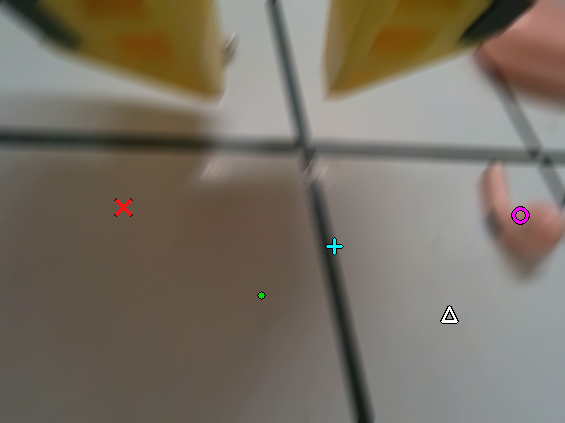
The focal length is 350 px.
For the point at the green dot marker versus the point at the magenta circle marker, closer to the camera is the point at the green dot marker.
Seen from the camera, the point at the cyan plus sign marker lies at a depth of 9 cm.
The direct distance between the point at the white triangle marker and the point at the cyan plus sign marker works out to 4 cm.
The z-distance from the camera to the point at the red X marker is 8 cm.
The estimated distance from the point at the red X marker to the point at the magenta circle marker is 11 cm.
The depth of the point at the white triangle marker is 9 cm.
